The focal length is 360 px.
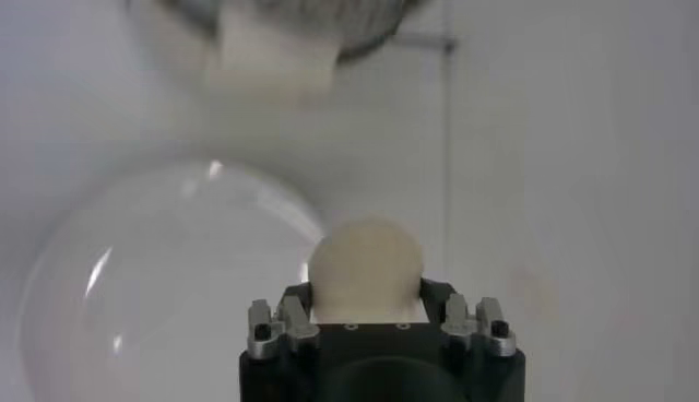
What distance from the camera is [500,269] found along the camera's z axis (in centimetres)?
60.3

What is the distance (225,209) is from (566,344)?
2.145ft

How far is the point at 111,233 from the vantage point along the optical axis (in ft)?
1.169

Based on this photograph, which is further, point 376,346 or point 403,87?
point 403,87

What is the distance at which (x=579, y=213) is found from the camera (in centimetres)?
69.0

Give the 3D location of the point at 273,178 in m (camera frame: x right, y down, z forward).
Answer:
(-0.097, -0.032, 0.441)

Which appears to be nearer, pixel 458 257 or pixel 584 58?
pixel 458 257

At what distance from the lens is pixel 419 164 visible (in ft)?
1.770

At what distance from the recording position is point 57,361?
335mm

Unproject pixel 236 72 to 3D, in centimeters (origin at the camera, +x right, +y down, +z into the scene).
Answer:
(-7.7, -8.8, 23.9)

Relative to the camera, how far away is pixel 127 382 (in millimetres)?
361

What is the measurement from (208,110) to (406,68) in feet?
0.951

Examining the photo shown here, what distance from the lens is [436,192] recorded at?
552 mm

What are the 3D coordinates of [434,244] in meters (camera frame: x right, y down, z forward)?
(0.122, 0.059, 0.548)

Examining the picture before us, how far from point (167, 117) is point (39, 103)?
10.8cm

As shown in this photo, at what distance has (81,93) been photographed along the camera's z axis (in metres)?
0.356

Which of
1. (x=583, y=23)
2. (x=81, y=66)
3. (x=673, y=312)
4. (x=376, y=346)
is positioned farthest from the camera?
(x=673, y=312)

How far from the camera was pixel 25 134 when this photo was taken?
1.102 ft

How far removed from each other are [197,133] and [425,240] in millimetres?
340

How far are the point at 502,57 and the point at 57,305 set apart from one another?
27.26 inches

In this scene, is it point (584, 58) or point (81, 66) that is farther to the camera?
point (584, 58)

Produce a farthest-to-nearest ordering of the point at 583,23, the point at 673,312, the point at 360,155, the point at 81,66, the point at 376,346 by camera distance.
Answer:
the point at 673,312 > the point at 583,23 > the point at 360,155 > the point at 81,66 > the point at 376,346

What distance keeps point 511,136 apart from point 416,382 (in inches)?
22.87
